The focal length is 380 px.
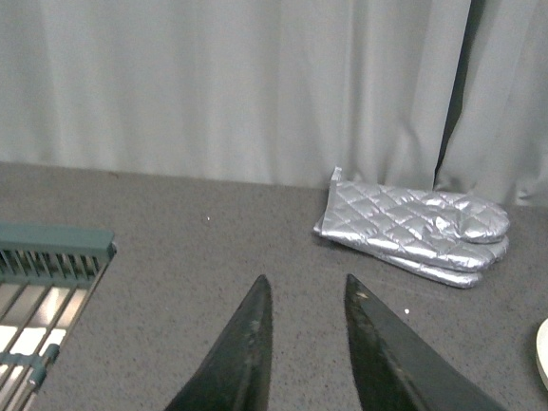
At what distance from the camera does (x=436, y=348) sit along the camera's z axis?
1.331ft

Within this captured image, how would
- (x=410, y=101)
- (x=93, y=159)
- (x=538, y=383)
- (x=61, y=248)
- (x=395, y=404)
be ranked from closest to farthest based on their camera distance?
(x=395, y=404), (x=538, y=383), (x=61, y=248), (x=410, y=101), (x=93, y=159)

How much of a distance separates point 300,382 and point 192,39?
18.23 inches

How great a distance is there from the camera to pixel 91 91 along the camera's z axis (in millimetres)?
584

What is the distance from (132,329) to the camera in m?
0.39

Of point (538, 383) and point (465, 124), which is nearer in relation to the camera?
point (538, 383)

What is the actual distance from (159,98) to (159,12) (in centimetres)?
12.1

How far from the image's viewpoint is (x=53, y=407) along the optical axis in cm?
32.5

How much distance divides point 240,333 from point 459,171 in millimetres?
621

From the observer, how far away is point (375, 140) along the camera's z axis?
601mm

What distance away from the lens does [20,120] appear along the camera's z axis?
61.9 centimetres

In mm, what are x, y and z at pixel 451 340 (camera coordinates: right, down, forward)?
(195, 148, 416)

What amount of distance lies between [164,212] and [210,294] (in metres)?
0.18

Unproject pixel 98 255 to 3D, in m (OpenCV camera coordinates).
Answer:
(-0.217, 0.062, 0.461)

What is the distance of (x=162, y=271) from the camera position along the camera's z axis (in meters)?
0.47

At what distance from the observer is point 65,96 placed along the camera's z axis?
59.1cm

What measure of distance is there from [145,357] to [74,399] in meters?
0.07

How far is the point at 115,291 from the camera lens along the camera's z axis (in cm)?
43.6

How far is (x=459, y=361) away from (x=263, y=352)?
0.39 meters

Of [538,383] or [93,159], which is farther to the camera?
[93,159]

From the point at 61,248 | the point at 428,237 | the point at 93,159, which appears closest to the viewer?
the point at 61,248

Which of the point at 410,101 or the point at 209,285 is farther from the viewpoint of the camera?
the point at 410,101

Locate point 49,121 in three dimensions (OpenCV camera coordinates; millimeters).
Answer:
(-372, -139, 617)
